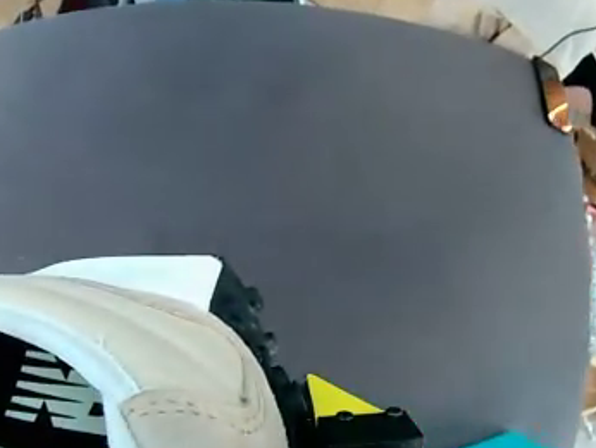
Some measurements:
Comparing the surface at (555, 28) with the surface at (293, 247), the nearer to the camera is the surface at (293, 247).
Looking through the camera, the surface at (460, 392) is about 42 centimeters away.
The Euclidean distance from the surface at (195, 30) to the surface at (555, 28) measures 68 centimeters.
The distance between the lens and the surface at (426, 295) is 43 centimeters.
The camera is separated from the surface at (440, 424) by 41 centimeters.
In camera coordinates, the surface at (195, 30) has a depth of 42 centimeters.
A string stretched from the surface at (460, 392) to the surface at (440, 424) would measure 5 centimeters.
